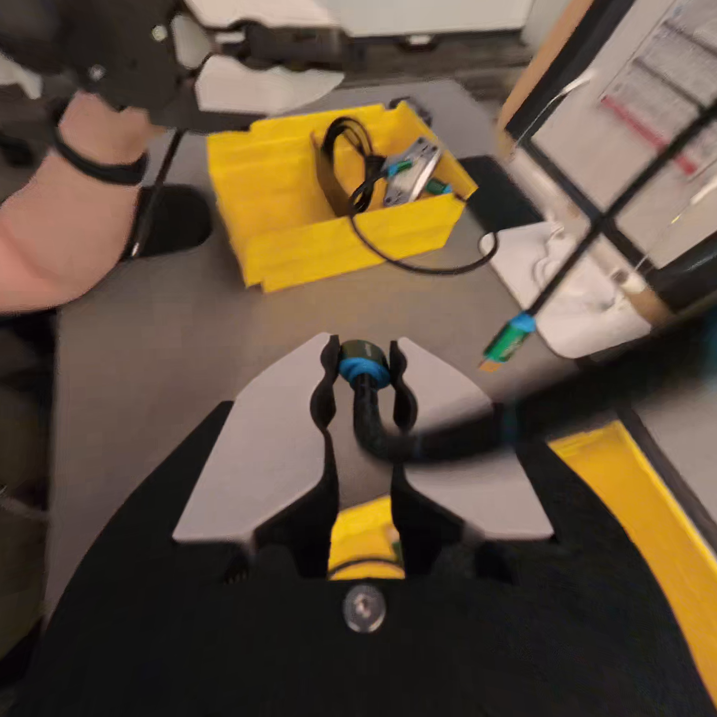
What's the camera's distance to the grey table near (176, 326)? -> approx. 0.431 m
What's the camera's distance to the spot at (258, 430)? -> approx. 0.087 m
What's the camera's distance to the spot at (461, 413)? -> approx. 0.089 m
What's the camera's distance to the spot at (282, 503)? -> approx. 0.069 m
What's the camera's distance to the spot at (485, 685)? -> approx. 0.042 m
What's the camera's distance to the spot at (325, 368)? -> approx. 0.111 m
Depth of the spot at (289, 214) from the viewer? -> approx. 0.532 m
